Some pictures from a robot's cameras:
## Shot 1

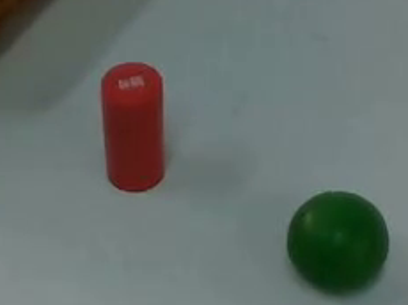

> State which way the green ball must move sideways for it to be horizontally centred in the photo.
left
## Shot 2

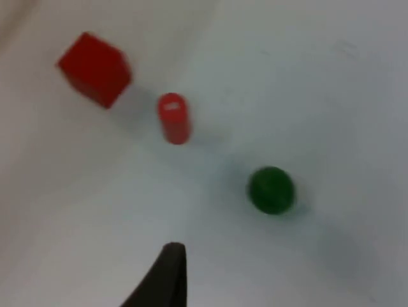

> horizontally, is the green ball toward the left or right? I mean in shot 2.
right
